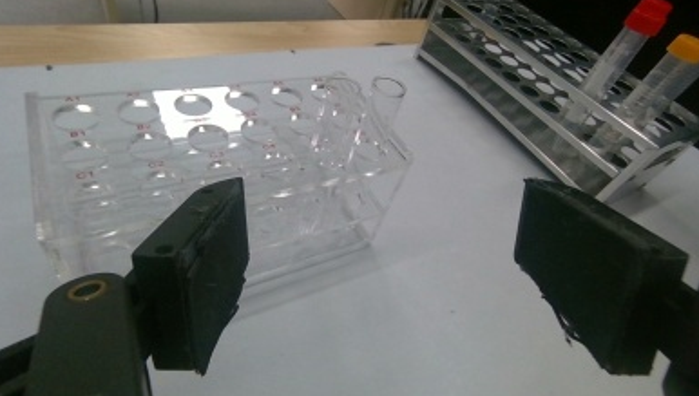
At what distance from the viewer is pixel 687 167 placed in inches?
16.87

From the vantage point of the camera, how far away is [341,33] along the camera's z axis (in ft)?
1.583

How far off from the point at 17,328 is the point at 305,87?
174mm

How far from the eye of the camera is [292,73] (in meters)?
0.356

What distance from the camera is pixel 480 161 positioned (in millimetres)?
336

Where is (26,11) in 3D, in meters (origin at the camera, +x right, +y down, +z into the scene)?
(-1.247, -0.720, 1.480)

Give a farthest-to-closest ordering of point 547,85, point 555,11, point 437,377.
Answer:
point 555,11, point 547,85, point 437,377

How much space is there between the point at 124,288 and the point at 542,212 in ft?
0.291

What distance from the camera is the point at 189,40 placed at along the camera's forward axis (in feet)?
1.277

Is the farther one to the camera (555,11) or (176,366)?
(555,11)

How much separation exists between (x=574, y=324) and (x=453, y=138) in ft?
0.925

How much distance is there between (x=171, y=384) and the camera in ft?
0.546

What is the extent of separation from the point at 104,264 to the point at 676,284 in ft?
0.622

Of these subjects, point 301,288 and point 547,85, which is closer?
point 301,288

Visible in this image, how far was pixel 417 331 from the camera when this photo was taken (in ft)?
0.700

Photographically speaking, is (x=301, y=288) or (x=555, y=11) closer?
(x=301, y=288)

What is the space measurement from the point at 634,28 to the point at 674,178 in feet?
0.709

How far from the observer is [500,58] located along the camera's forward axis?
0.383m

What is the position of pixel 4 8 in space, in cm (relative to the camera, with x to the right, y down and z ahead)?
(-131.5, -72.5, 146.3)

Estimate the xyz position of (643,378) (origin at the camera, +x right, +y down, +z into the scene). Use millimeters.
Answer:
(170, 105, 229)

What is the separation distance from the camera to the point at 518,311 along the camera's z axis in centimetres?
23.9

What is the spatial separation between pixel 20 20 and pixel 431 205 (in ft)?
6.093

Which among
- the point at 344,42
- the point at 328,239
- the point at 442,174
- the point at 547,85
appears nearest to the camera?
the point at 328,239
